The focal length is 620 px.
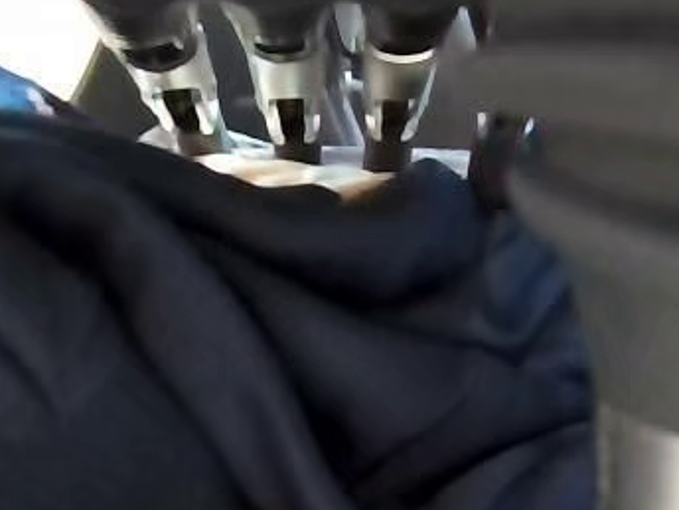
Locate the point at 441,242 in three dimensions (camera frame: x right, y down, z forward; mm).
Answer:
(20, -2, 125)

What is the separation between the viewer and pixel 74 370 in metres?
0.09

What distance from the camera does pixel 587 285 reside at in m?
0.07

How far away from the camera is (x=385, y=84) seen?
15.2cm

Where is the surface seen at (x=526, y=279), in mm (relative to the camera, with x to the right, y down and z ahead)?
(37, 5, 127)

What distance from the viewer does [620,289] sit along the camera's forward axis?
2.47 inches

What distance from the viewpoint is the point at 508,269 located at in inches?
5.01

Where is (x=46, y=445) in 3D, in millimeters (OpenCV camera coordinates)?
(-44, 28, 87)

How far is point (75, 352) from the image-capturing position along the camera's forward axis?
0.290 ft

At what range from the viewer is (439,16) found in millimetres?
132

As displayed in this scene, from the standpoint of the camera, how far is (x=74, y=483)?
88 mm

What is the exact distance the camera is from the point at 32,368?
8.6 centimetres
